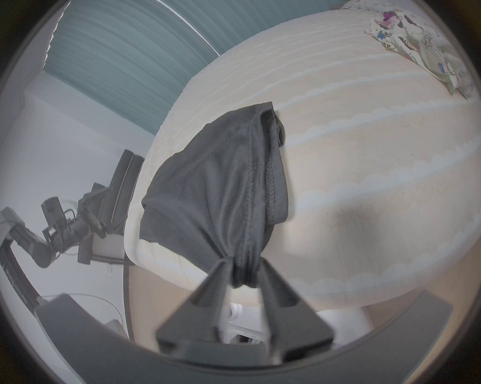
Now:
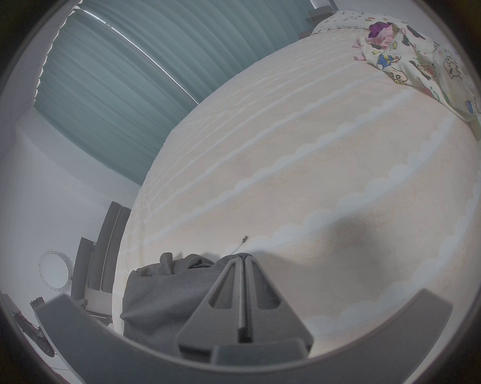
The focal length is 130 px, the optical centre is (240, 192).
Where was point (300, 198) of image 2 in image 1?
[303, 85]
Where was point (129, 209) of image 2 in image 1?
[142, 157]
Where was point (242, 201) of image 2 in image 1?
[268, 92]
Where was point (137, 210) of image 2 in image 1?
[162, 137]
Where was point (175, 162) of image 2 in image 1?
[205, 93]
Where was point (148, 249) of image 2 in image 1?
[180, 147]
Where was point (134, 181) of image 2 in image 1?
[148, 130]
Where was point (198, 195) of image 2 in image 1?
[233, 99]
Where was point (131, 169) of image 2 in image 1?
[145, 119]
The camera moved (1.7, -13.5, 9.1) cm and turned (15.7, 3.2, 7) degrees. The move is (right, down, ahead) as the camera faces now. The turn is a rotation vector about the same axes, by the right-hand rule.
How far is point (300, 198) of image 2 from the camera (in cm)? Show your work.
Same point in image 1: (303, 85)
Lens distortion: too large to triangulate
Estimated depth ≈ 11.1 cm
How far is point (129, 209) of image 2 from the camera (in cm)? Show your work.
Same point in image 1: (142, 157)
Lens distortion: too large to triangulate
Estimated depth ≈ 155.7 cm
